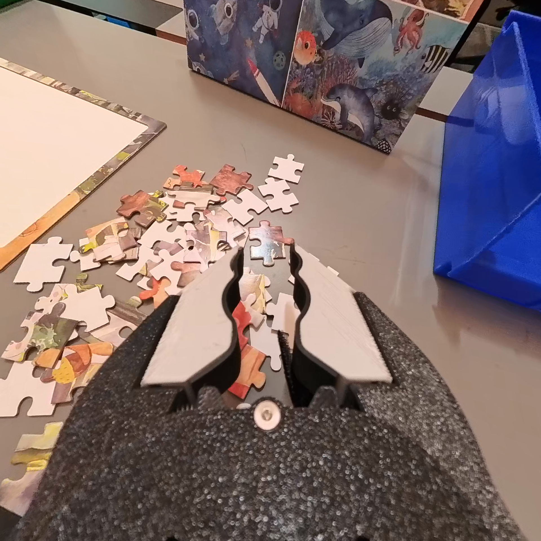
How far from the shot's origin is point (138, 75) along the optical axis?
0.30 meters

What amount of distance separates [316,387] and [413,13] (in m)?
0.31

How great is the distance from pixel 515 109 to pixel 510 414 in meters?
0.22

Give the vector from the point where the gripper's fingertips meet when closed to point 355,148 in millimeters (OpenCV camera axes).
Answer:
(105, -134, 126)

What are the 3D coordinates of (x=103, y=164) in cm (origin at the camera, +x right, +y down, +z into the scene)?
(-16.9, -10.7, 23.0)

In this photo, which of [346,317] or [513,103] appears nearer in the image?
[346,317]

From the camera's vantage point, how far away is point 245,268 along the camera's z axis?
0.19 metres

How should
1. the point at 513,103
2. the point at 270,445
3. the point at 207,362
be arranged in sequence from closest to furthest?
the point at 270,445, the point at 207,362, the point at 513,103

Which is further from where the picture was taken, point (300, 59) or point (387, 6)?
point (300, 59)

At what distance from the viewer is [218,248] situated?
0.20m

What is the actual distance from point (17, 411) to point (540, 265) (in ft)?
1.43

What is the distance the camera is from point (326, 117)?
282 mm

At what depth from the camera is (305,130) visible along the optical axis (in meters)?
0.28

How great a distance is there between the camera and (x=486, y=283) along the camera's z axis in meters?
0.17

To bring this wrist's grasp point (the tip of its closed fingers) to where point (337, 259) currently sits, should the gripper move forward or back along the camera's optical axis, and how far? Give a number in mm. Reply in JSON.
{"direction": "forward", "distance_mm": 53}

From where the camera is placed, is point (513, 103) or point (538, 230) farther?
point (538, 230)

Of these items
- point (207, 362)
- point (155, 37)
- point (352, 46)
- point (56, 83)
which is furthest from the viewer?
point (155, 37)

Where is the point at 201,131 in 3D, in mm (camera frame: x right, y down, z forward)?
(-81, -163, 266)

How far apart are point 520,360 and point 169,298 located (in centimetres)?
26.0

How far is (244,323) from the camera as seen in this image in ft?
0.56

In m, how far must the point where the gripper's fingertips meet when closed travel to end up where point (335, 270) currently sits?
0.08

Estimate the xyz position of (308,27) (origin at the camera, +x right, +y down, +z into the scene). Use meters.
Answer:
(0.040, -0.253, 0.236)

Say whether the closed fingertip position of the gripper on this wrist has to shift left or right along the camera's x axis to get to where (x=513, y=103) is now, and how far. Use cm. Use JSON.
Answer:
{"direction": "right", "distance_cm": 18.7}

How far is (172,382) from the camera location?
0.06 m

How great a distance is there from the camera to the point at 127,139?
24.9cm

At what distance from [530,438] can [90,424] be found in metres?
0.26

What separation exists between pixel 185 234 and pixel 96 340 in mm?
104
